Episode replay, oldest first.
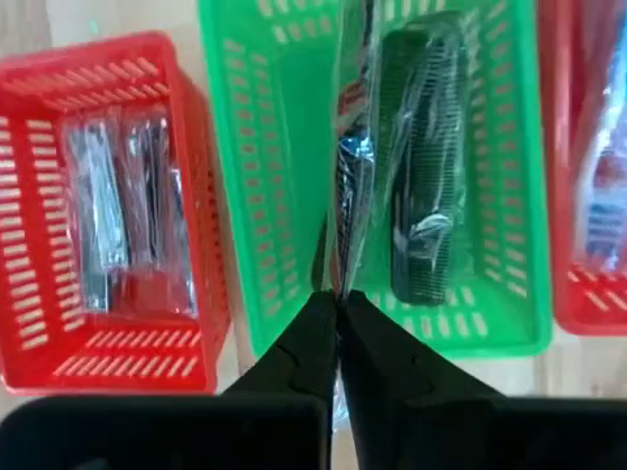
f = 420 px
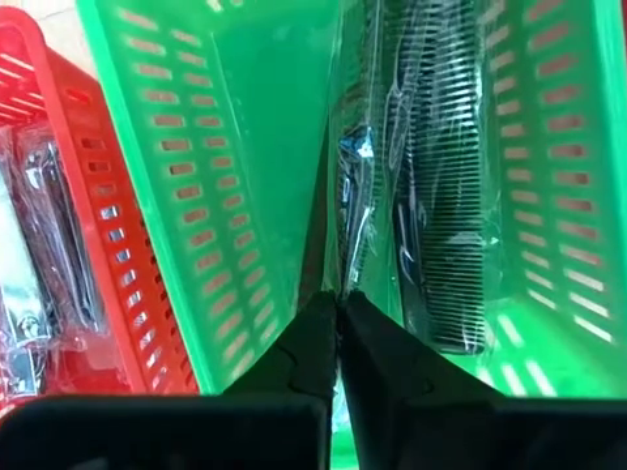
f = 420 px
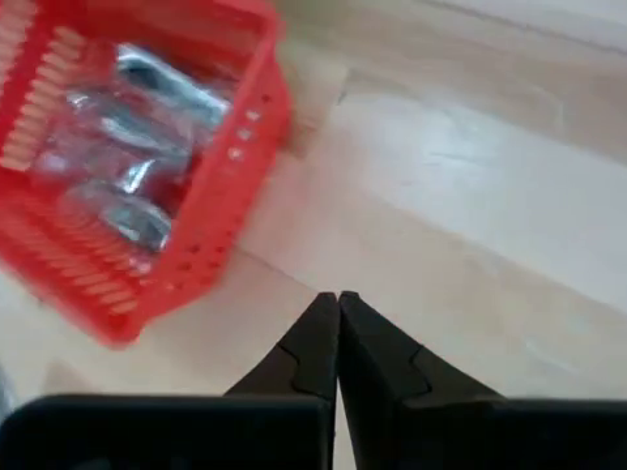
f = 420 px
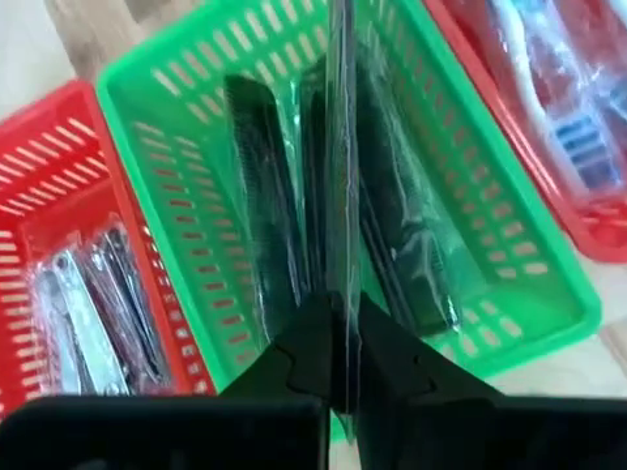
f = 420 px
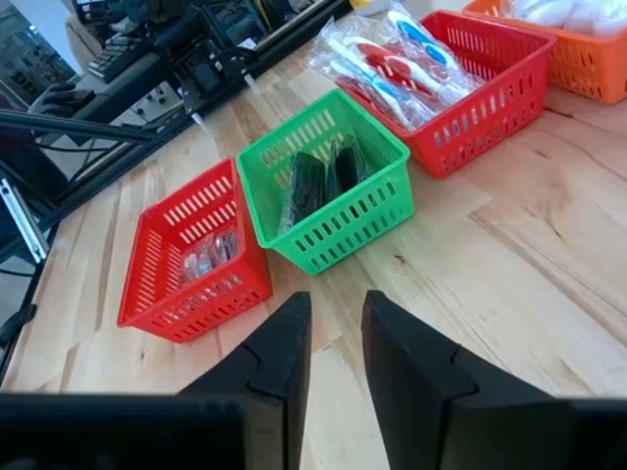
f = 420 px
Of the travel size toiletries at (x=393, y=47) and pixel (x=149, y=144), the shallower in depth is the travel size toiletries at (x=393, y=47).
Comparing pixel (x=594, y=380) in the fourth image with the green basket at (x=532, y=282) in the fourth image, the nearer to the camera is the green basket at (x=532, y=282) in the fourth image.
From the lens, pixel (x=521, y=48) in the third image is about 0.159 m away.
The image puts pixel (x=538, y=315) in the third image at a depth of 0.146 m.
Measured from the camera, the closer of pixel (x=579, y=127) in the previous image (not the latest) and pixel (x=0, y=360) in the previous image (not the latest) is pixel (x=579, y=127) in the previous image (not the latest).
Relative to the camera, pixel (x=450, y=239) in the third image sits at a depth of 0.158 m.
